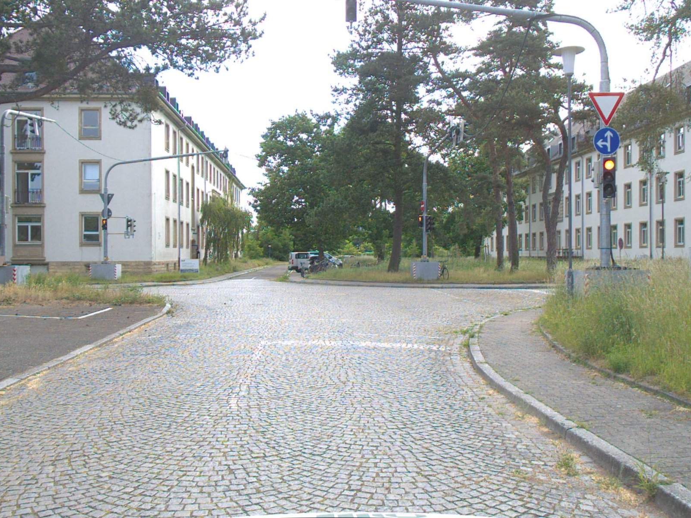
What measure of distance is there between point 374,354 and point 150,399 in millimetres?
4309

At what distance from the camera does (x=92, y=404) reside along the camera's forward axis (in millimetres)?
7430

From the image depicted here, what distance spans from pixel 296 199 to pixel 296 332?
4450cm

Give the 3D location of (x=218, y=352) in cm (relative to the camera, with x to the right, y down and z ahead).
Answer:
(-206, 144, 1128)

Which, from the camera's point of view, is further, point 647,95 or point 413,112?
point 413,112

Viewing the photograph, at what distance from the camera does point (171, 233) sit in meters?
54.6

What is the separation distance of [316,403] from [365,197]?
1355 inches

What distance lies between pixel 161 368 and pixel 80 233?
41.2 meters

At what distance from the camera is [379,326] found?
1528cm

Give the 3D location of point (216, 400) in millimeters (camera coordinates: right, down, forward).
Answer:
(-1369, 1437, 7389)

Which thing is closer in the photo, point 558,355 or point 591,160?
point 558,355

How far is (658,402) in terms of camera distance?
22.9 feet

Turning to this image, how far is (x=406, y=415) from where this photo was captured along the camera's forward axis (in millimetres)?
6896

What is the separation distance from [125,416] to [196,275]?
4036 centimetres

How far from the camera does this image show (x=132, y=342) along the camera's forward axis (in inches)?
513

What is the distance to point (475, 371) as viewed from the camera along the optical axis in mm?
9738

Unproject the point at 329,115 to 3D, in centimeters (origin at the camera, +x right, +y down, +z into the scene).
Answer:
(-104, -891, 4524)

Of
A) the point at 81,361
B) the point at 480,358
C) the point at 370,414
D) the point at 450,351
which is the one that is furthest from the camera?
the point at 450,351

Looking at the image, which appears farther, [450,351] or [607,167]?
[607,167]

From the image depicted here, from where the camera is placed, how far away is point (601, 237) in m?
70.4

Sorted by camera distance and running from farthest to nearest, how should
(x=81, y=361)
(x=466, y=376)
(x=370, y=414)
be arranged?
(x=81, y=361)
(x=466, y=376)
(x=370, y=414)

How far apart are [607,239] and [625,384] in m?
64.8

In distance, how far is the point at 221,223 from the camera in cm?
6671
